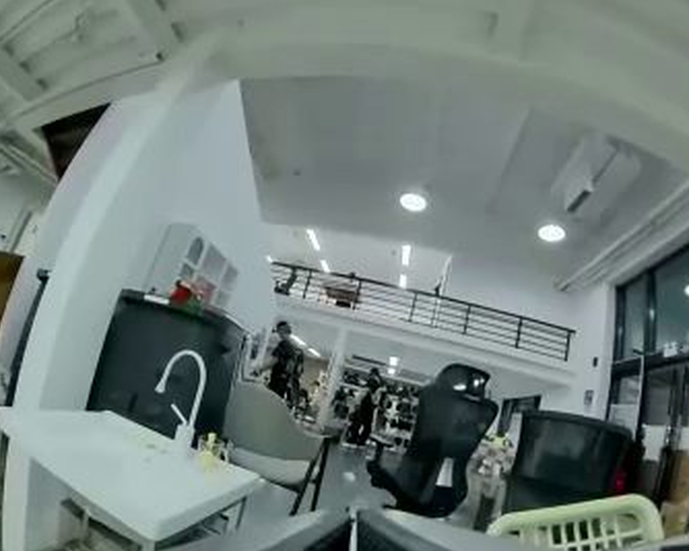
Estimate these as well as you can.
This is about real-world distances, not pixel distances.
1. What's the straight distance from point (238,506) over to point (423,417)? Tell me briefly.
Point (238,506) and point (423,417) sit about 1043 mm from each other.
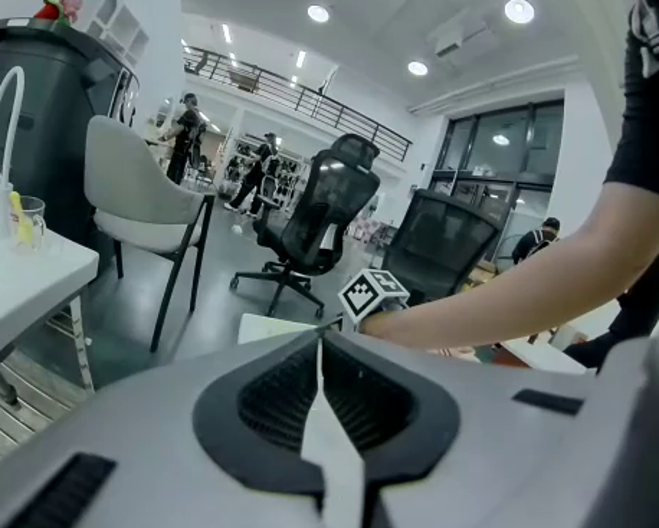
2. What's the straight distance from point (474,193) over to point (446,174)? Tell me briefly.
Point (474,193) and point (446,174) sit about 1164 mm from each other.
